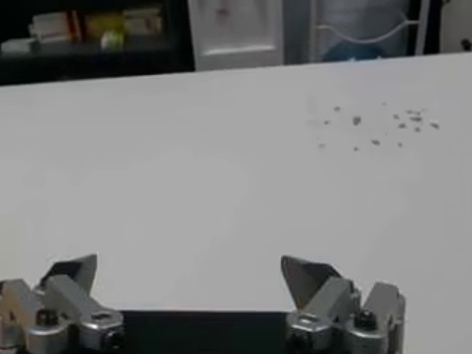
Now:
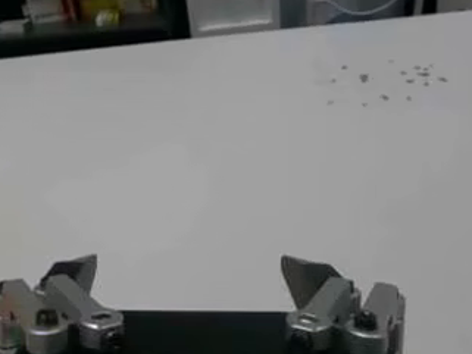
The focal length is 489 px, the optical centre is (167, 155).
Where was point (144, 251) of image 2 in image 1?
[127, 298]
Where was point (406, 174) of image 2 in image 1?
[392, 225]
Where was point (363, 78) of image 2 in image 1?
[356, 121]
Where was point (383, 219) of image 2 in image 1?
[366, 273]
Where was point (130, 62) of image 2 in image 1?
[126, 95]
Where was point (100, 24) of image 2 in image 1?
[105, 45]
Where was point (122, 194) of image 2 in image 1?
[109, 236]
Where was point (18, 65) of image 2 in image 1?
[17, 93]
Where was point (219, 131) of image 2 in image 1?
[210, 172]
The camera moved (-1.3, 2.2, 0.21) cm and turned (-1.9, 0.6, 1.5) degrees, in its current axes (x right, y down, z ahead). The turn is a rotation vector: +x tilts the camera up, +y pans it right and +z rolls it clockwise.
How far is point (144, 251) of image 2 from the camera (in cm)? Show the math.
Match in image 1: (127, 298)
Lens distortion: small
With the camera's turn undone = (127, 298) rotated by (1.9, -0.6, -1.5) degrees = (126, 282)
Parallax in y = 282 - 251 = 31 px
Pixels from centre = 282 - 155 = 127 px
Depth = (focal length * move down - pixels from centre * move ahead) / parallax = (489 * 2.2 - 127 * 0.21) / 31 = (1075.8 - 26.67) / 31 = 1049.13 / 31 = 33.8 cm
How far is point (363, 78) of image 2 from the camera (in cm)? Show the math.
Match in image 1: (356, 121)
Lens distortion: small
With the camera's turn undone = (356, 121) rotated by (1.9, -0.6, -1.5) degrees = (350, 100)
Parallax in y = 100 - 78 = 22 px
Pixels from centre = 100 - 155 = -55 px
Depth = (focal length * move down - pixels from centre * move ahead) / parallax = (489 * 2.2 - (-55) * 0.21) / 22 = (1075.8 - (-11.55)) / 22 = 1087.35 / 22 = 49.4 cm
